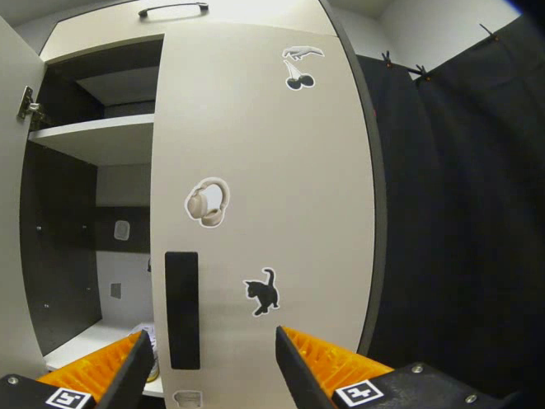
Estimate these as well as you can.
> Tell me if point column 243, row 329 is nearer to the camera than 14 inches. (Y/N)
Y
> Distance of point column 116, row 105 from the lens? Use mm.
Roughly 531 millimeters.
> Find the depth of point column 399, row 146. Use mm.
About 766 millimeters from the camera.
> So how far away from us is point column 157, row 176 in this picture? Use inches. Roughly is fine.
It's about 10 inches away.
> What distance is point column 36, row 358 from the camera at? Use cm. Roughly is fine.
Depth: 22 centimeters.
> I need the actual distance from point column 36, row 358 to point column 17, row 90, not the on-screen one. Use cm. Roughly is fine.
Around 49 centimeters, point to point.
